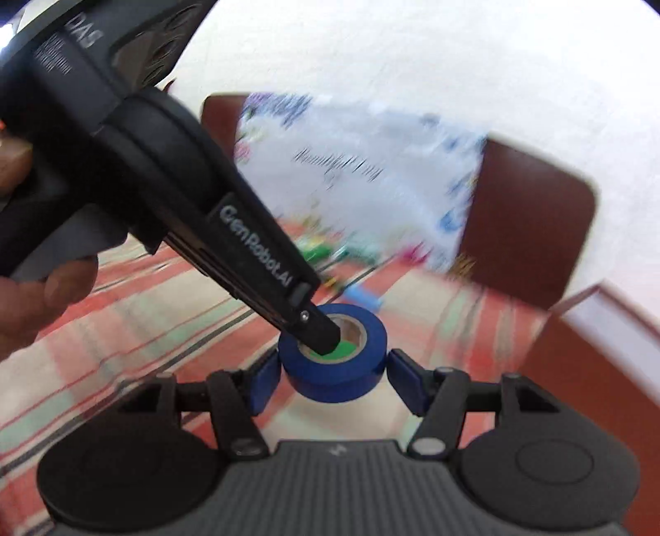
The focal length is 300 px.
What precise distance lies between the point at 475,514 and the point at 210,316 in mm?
269

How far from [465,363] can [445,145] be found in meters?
0.325

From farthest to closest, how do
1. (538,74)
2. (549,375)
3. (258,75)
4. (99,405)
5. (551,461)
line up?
(258,75) > (538,74) > (549,375) > (99,405) > (551,461)

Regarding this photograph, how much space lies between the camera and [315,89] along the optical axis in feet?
1.622

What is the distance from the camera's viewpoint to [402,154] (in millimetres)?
451

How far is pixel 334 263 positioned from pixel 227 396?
1.136ft

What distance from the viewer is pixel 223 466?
4.9 cm

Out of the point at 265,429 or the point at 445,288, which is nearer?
the point at 265,429

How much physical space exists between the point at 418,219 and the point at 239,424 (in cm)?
45.5

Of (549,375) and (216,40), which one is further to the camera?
(216,40)

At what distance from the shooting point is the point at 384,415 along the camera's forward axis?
0.205m

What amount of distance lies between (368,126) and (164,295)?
0.397 meters

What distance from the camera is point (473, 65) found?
0.367 meters

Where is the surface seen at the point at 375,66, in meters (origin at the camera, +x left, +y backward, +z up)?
(-0.070, -0.437, 0.371)

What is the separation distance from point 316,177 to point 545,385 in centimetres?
47.3

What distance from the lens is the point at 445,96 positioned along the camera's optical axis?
1.334ft

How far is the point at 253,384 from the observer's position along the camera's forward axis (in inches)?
3.66

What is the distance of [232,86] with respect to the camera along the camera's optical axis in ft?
1.871

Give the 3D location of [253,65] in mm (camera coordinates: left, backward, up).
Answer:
(178, -533, 467)

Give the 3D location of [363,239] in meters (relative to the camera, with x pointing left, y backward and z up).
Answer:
(-0.048, -0.524, 0.070)

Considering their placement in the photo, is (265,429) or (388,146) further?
(388,146)

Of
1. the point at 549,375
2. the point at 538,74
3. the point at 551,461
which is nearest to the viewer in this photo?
the point at 551,461

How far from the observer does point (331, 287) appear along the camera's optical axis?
1.170ft
